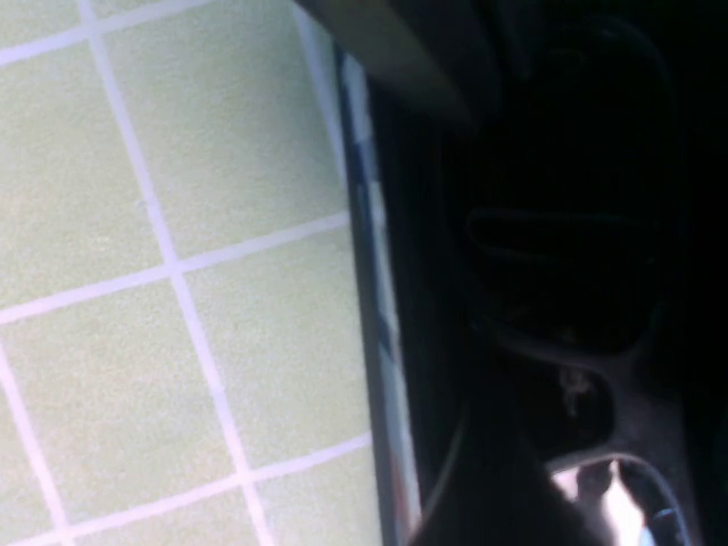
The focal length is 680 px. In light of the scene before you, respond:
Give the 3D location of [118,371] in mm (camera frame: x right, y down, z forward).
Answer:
(-48, 19, 142)

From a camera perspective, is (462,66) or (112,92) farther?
(112,92)

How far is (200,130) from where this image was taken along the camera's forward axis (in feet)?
0.448

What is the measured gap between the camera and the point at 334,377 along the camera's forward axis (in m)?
0.145

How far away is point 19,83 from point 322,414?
8.9 centimetres

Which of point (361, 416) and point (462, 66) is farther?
point (361, 416)

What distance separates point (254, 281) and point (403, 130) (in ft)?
0.165

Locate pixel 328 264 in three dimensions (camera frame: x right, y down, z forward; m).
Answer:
(-0.005, -0.003, 0.142)

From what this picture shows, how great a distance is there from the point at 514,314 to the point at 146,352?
75 mm

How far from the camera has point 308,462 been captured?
0.148 metres

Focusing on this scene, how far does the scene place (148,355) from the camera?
5.57 inches

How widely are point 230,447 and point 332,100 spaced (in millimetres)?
76

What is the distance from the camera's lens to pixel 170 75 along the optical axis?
135mm

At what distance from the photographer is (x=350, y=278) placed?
143 mm

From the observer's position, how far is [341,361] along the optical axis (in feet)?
0.476

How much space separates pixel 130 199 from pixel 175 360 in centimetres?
3.4

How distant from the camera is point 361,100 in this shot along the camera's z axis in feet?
0.455

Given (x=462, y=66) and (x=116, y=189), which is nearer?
(x=462, y=66)

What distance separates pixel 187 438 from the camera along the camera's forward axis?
0.145 m

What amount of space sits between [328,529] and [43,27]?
117 millimetres

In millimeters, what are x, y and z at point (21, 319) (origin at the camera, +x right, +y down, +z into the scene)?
(-67, 8, 139)
